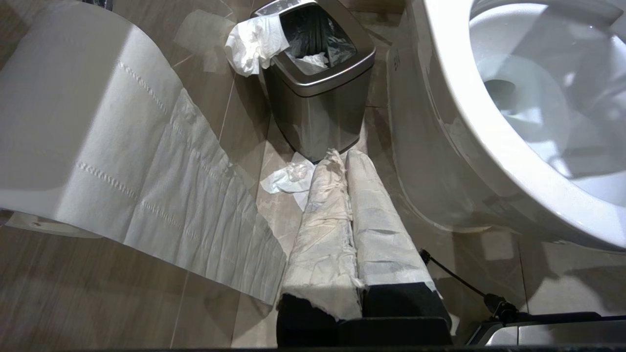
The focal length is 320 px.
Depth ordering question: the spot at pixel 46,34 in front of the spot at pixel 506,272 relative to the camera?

Yes

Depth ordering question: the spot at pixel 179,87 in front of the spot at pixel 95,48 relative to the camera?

No

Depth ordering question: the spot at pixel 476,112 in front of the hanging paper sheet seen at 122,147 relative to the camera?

No

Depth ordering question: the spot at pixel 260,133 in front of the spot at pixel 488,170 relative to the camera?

No

